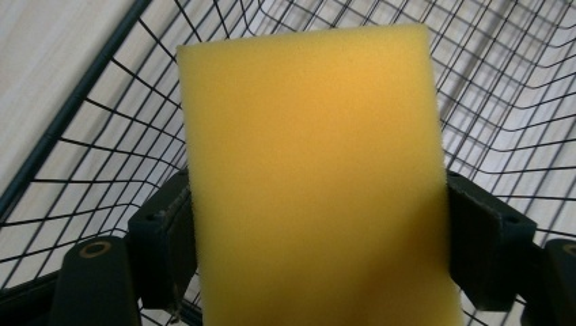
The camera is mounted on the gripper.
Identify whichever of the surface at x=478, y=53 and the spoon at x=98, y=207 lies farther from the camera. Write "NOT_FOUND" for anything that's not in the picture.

NOT_FOUND

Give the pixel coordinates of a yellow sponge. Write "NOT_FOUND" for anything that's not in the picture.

x=313, y=177

